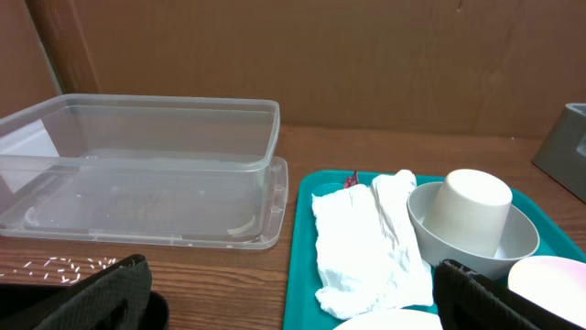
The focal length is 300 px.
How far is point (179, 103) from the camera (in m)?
0.422
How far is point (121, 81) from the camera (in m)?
0.608
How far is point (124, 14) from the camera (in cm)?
53.7
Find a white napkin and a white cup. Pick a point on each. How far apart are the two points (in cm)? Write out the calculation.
White napkin: at (375, 273), depth ≈ 27.5 cm
White cup: at (464, 220), depth ≈ 27.0 cm
Difference across the image ≈ 9.4 cm
Depth difference = 27.5 - 27.0 = 0.5 cm
Total distance = sqrt(difference across the image^2 + depth difference^2) = sqrt(9.4^2 + 0.5^2) = 9.4 cm
